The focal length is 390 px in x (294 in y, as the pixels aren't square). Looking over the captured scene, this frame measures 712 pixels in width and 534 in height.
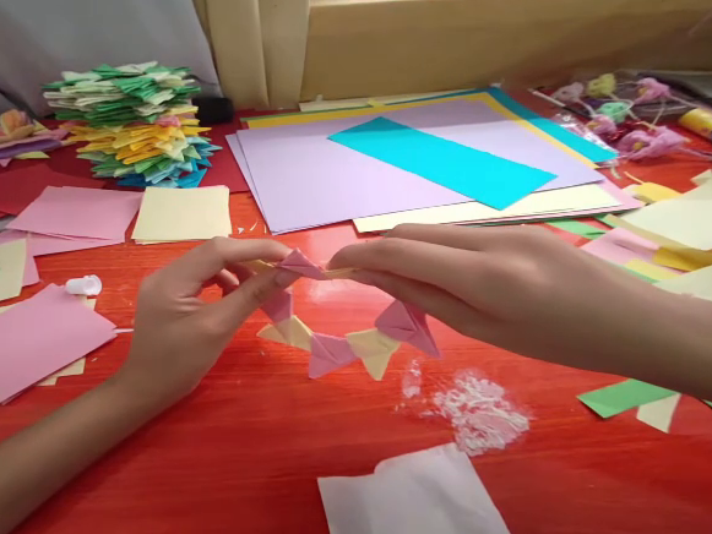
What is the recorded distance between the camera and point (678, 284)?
306 millimetres

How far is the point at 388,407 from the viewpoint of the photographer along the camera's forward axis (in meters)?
0.221

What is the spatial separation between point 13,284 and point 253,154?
267mm

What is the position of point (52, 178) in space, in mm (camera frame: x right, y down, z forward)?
(-292, -115, 326)

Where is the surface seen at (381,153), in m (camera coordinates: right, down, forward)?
(0.022, -0.151, 0.400)

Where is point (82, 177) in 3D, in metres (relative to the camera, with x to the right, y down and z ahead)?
(-0.264, -0.116, 0.333)

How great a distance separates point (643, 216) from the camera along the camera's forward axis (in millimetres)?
350

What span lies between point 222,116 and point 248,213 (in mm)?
214

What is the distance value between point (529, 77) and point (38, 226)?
0.600 m

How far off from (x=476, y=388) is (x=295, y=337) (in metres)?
0.109

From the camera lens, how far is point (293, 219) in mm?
325

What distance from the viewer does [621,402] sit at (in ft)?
0.793

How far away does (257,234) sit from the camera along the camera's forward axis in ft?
1.025

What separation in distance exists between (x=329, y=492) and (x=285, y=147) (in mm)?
380

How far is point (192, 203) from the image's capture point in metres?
0.322

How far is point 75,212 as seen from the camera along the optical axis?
0.977 ft

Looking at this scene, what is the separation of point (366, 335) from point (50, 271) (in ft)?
0.818

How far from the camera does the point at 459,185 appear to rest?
36.9 centimetres
